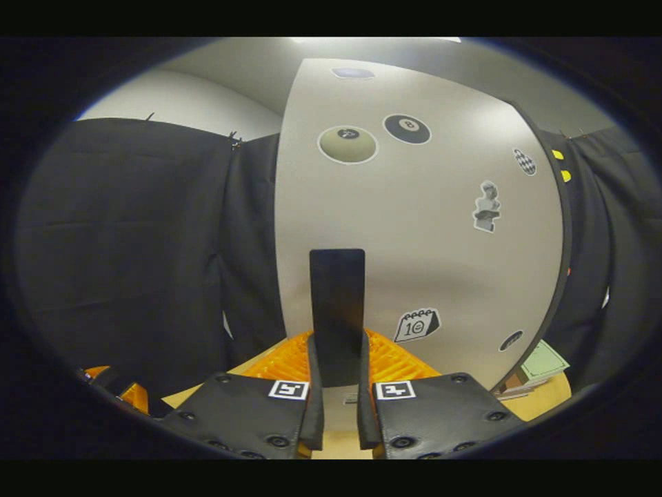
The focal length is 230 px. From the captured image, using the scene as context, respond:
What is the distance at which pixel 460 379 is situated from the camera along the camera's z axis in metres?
0.07

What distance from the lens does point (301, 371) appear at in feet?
0.30

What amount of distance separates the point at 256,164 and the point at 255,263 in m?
0.40

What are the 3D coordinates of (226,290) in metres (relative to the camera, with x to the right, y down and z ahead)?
(-0.361, 0.158, 0.710)

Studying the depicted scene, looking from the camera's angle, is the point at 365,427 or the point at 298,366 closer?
the point at 365,427

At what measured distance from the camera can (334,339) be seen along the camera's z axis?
12.4 cm

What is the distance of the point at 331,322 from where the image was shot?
12.3 centimetres

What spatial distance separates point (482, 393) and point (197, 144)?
0.81 metres

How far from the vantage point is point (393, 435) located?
0.138ft

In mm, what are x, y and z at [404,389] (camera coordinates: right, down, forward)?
(28, 60, 67)

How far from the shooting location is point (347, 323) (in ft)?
0.41

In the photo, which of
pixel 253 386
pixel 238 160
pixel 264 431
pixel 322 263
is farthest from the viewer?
pixel 238 160

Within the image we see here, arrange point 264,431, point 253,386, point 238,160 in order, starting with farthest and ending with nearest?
point 238,160 > point 253,386 > point 264,431

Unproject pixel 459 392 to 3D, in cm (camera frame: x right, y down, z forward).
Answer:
(4.9, 6.0, 5.8)

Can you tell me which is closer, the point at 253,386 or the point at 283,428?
the point at 283,428

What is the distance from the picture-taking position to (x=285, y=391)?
6.8cm

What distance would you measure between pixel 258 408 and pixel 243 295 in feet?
2.38

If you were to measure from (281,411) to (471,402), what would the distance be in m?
0.07

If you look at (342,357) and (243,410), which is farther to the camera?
(342,357)

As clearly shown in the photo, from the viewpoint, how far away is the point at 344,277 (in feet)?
0.40

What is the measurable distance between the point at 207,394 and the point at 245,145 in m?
0.82

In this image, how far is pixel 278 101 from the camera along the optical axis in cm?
201.6
